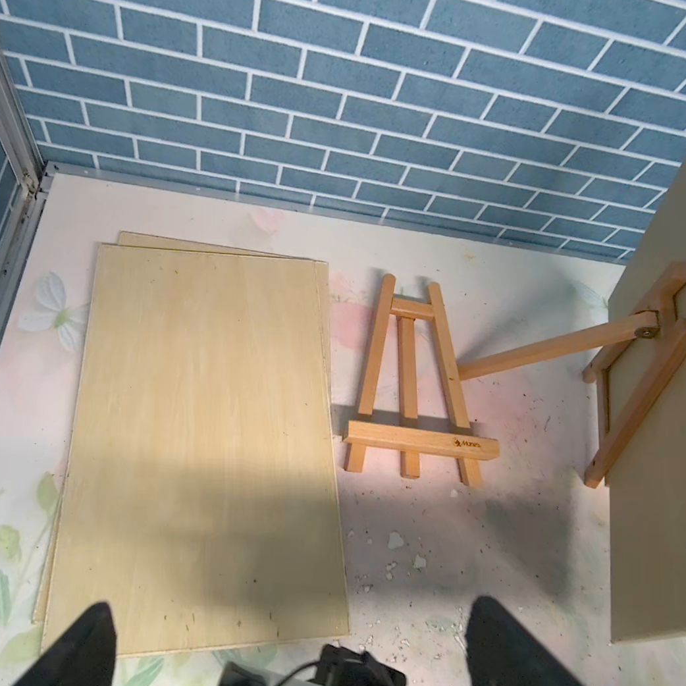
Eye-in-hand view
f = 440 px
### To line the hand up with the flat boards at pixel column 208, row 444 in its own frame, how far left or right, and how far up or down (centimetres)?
9.7 centimetres to the left and 23.5 centimetres down

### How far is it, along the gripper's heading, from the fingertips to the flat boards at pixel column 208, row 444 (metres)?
about 0.356 metres

